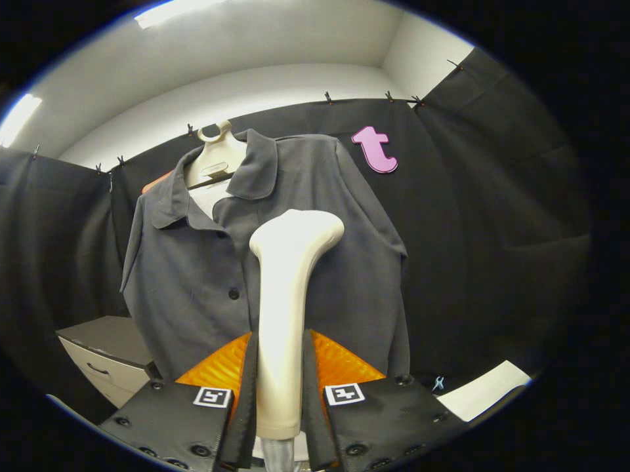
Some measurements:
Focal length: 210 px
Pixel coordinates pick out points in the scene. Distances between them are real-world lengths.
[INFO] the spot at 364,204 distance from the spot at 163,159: 130.0 centimetres
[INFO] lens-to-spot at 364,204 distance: 27.6 centimetres
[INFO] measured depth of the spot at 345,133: 101.0 centimetres
